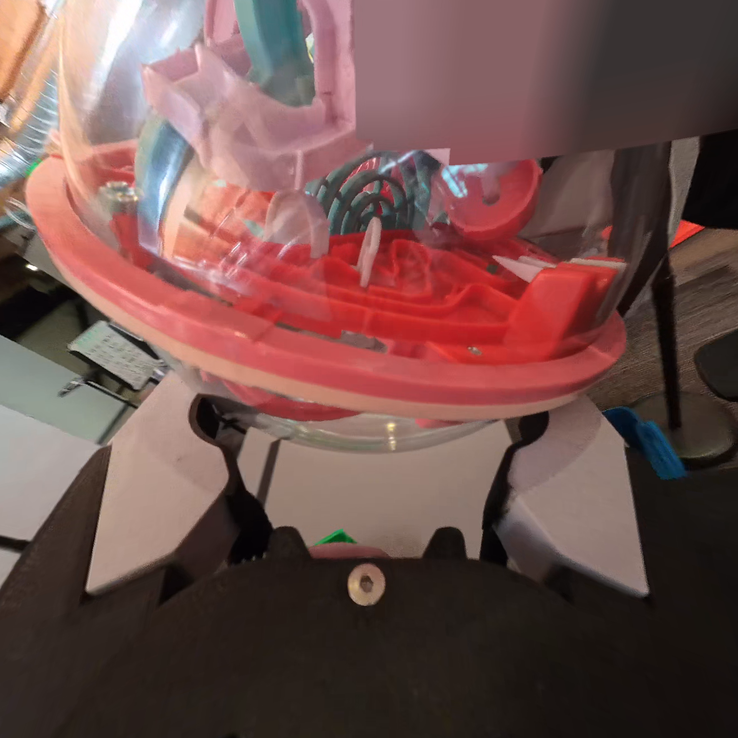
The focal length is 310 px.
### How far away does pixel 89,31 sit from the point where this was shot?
56 mm

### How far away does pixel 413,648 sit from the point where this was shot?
43 mm

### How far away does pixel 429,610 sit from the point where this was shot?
46 mm

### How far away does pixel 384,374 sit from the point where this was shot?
54 mm

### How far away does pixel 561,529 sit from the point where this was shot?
60 mm

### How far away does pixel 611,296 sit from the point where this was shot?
67 mm

